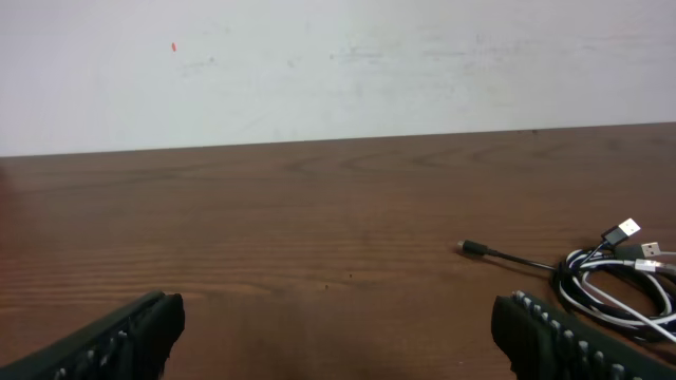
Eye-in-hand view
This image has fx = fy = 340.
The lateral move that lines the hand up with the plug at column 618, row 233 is 25.6 centimeters right.
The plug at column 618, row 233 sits 31.2 centimeters from the camera.
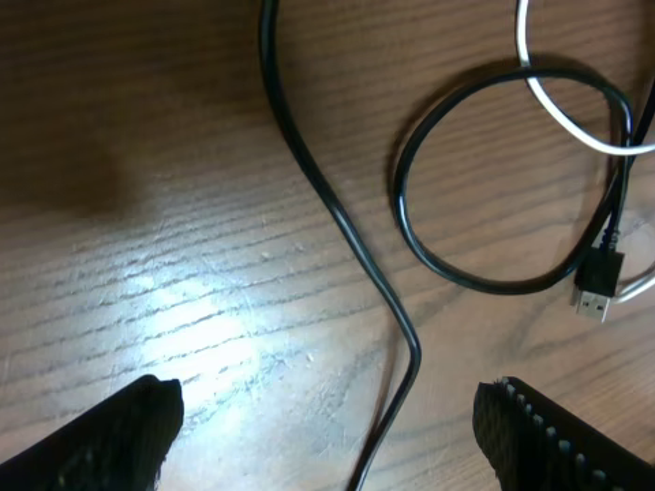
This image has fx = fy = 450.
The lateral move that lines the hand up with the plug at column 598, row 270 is 12.7 centimeters right.
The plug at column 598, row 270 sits 20.7 centimeters from the camera.
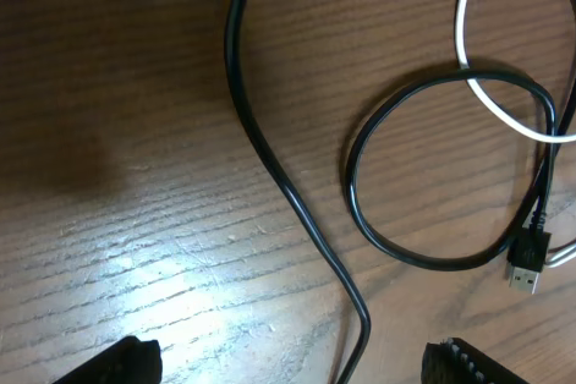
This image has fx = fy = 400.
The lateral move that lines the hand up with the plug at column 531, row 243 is 12.6 centimeters right.
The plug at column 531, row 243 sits 20.9 centimeters from the camera.
